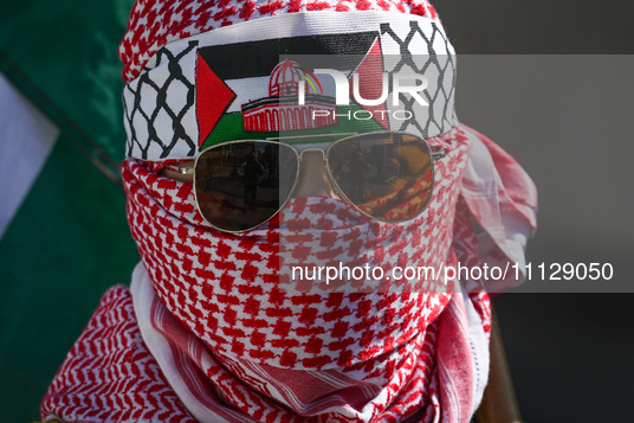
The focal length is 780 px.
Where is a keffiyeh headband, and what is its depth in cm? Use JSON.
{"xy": [280, 45], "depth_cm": 44.2}
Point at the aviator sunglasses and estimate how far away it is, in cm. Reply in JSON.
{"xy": [278, 165], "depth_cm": 43.3}
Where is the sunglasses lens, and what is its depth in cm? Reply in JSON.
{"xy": [383, 173], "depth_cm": 44.3}
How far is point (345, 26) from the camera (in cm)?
44.7
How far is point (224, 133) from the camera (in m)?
0.45
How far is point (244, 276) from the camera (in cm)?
44.3
